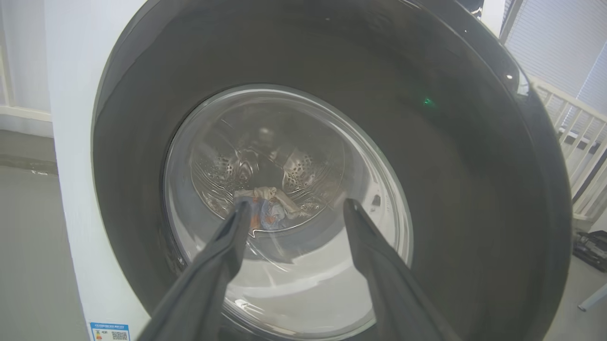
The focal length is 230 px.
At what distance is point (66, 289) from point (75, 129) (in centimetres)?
53.0

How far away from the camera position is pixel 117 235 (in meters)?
0.29

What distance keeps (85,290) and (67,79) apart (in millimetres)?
334

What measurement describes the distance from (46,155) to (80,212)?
904 mm

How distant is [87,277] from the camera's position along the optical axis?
35.2 cm

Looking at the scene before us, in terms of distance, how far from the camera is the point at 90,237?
32.8 cm

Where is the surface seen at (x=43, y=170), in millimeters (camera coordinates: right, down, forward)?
(-987, 19, 833)

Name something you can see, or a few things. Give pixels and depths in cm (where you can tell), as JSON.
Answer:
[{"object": "clothes", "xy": [266, 208]}, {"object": "blue label", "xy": [109, 330], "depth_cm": 40.1}]

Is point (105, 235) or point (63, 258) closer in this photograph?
point (105, 235)

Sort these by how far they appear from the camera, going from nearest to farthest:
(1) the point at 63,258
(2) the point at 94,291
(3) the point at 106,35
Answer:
(3) the point at 106,35 → (2) the point at 94,291 → (1) the point at 63,258

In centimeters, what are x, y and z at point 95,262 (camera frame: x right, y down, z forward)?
(-32.0, 15.0, 34.4)

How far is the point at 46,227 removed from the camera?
65.6 cm

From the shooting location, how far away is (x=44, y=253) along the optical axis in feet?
1.94

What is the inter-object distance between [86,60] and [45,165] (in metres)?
0.97

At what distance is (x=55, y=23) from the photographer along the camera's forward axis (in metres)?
0.23

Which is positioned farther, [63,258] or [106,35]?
[63,258]

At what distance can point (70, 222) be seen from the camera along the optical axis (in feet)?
1.04

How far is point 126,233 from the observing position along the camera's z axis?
0.940 ft
